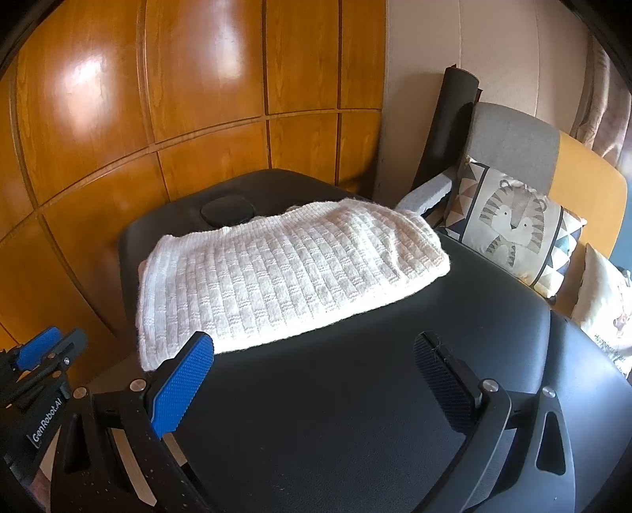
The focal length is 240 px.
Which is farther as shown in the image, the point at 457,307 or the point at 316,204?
the point at 316,204

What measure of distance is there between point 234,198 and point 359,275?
44.0 cm

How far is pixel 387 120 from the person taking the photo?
3.816 feet

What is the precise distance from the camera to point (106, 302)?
58.8cm

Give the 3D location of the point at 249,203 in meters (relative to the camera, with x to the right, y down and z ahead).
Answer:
(-0.151, -0.151, 0.573)

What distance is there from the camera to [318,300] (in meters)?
0.277

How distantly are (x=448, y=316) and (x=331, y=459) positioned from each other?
8.99 inches

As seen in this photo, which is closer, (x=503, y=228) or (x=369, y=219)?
(x=369, y=219)

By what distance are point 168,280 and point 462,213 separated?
2.782 ft

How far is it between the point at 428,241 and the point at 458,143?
0.772 m

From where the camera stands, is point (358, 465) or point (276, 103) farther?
point (276, 103)

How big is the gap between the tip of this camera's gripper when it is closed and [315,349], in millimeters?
138

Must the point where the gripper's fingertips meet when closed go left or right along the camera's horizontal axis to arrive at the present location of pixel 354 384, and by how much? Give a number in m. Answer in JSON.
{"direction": "right", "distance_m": 0.042}

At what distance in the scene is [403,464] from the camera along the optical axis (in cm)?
15.2

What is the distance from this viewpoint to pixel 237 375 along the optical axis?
0.736ft

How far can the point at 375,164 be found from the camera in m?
1.377

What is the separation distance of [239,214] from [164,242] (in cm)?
22.3

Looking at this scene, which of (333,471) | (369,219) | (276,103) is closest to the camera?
(333,471)

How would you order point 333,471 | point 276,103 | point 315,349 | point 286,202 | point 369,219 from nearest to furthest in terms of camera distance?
1. point 333,471
2. point 315,349
3. point 369,219
4. point 286,202
5. point 276,103

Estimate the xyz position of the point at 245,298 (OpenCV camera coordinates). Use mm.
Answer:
(-71, 36, 255)

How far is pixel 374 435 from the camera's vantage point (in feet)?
0.590

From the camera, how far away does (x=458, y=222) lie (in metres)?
0.721

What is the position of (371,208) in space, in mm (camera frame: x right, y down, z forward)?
(114, -106, 443)

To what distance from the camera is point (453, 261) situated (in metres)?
0.363

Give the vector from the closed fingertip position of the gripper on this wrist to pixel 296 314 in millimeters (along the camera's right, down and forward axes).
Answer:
(-17, 18, 136)

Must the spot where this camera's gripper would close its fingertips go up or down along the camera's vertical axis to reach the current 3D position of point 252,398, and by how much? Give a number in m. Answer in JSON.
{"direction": "down", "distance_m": 0.094}

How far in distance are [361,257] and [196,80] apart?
678 millimetres
